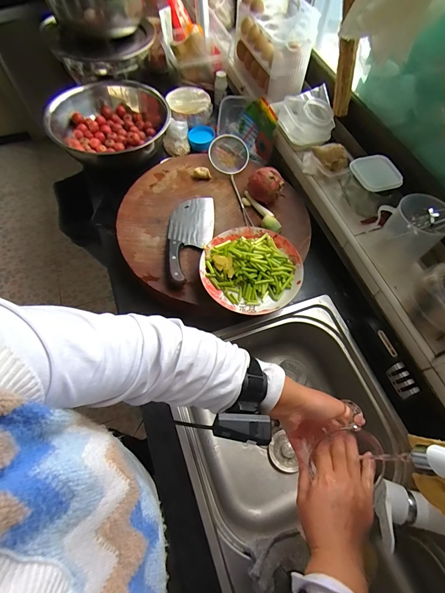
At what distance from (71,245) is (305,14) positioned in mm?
1380

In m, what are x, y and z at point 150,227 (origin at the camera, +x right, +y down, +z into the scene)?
(-0.160, -0.152, 0.665)

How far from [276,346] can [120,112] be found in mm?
762

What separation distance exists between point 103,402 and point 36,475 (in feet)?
0.382

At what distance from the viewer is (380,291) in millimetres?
567

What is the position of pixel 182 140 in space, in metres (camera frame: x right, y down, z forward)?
(-0.110, -0.424, 0.826)

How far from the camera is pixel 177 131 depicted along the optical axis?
31.98 inches

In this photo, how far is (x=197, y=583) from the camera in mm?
417

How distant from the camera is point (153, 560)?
0.284m

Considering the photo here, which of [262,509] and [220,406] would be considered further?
[262,509]

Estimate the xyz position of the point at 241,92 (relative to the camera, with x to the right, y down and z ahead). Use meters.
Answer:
(0.054, -0.578, 0.866)

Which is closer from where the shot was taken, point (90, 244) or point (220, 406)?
point (220, 406)

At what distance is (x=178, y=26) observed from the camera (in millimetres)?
967

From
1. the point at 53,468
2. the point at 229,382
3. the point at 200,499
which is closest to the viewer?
the point at 53,468

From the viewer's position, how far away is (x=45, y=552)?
0.185m

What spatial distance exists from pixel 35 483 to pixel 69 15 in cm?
106.5

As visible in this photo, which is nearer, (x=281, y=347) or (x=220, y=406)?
(x=220, y=406)

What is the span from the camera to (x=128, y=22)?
2.624 ft

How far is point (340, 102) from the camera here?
0.686 metres

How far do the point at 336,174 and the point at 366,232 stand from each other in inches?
6.22

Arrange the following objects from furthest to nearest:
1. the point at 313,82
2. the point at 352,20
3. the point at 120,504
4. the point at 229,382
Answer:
1. the point at 313,82
2. the point at 352,20
3. the point at 229,382
4. the point at 120,504

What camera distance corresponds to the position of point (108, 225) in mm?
723

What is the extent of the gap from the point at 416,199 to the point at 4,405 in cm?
61.0
